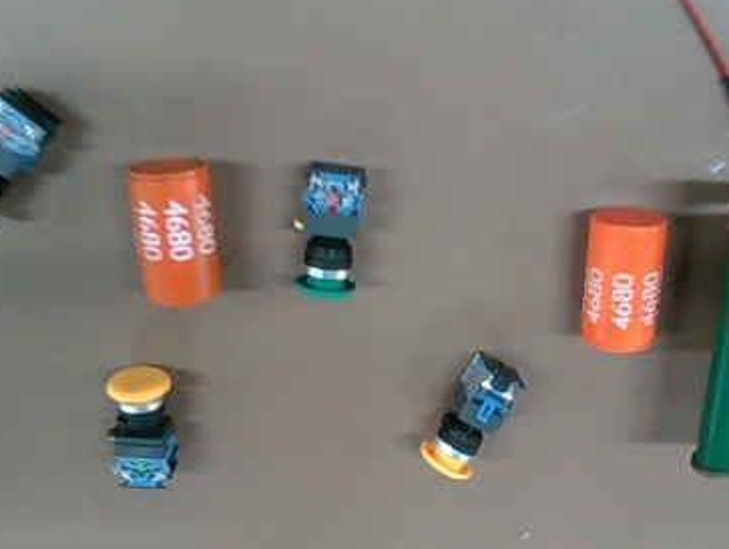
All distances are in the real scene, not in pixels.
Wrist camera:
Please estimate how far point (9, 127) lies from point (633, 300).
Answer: Straight line: 37.0cm.
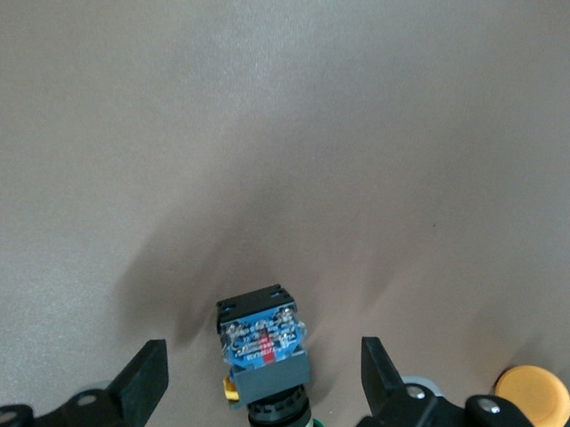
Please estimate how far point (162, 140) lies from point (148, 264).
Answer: Straight line: 5.6cm.
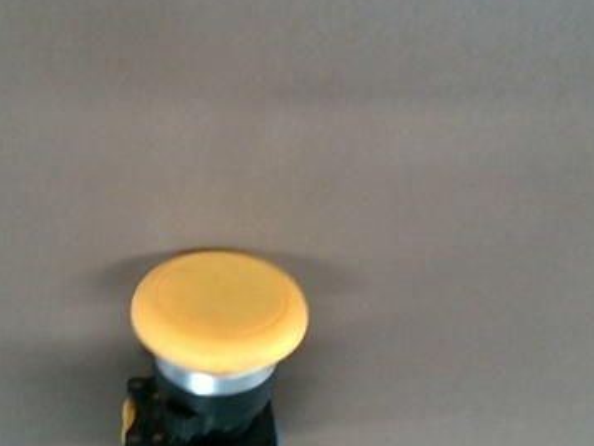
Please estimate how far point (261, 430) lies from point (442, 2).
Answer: Straight line: 10.7cm.
